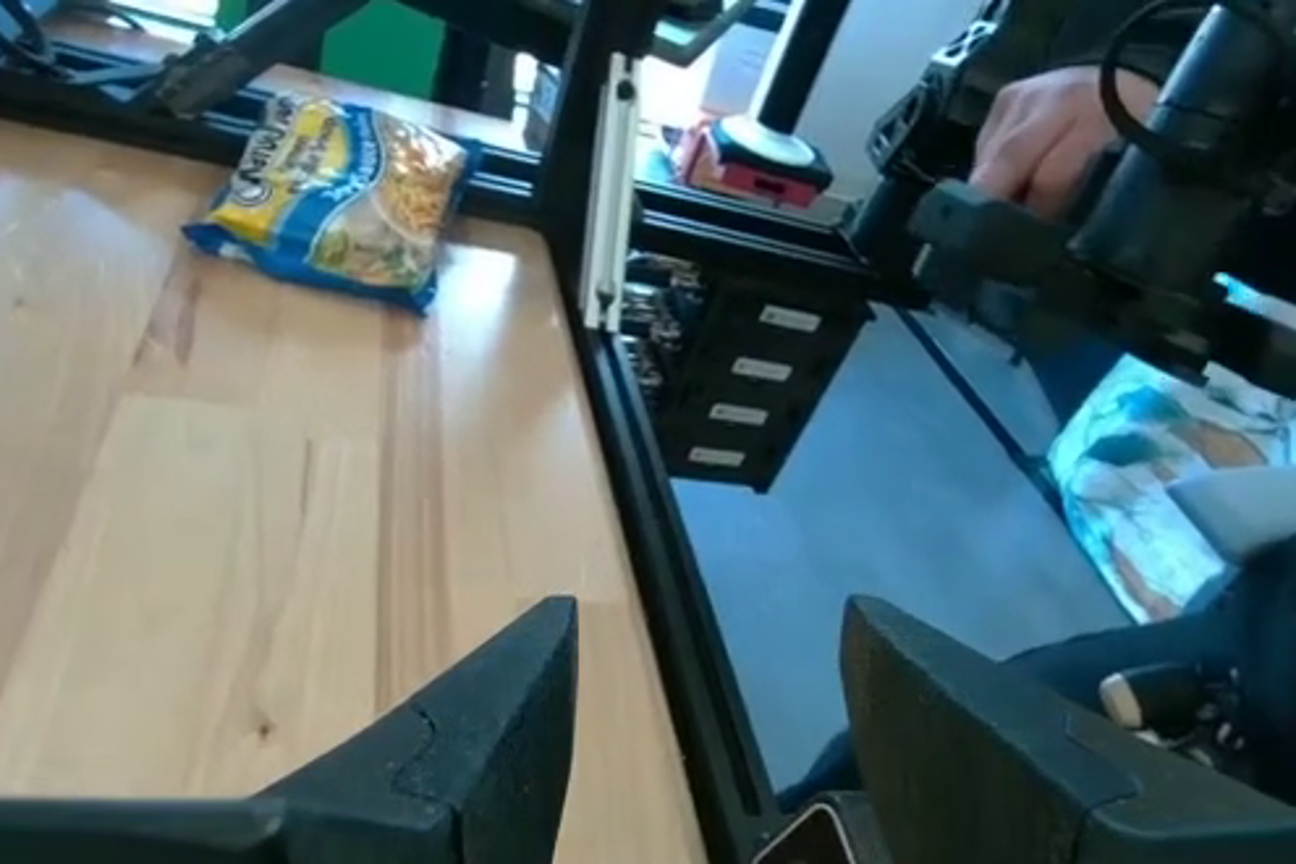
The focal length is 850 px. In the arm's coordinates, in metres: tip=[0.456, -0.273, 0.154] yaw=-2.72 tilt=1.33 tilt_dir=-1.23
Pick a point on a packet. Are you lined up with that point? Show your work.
Packet: at (333, 208)
Going straight down, the gripper lands: below the image
Error right in the image ≈ -0.128 m
Error up in the image ≈ 0.323 m
Image right, in the arm's axes = (cos(yaw), sin(yaw)) = (cos(-2.72), sin(-2.72)) = (-0.912, -0.409)
Image up, in the arm's axes = (-sin(yaw), cos(yaw)) = (0.409, -0.912)
Move = error right · image right + error up · image up = -0.128 · (-0.912, -0.409) + 0.323 · (0.409, -0.912) = (0.249, -0.242) m
Target = tip + move = (0.456, -0.273) + (0.249, -0.242) = (0.705, -0.515) m
Distance to move = √(0.249² + (-0.242)²) = 0.347 m
Lined up (within 0.02 m)? 0.347 ≥ 0.02, so no
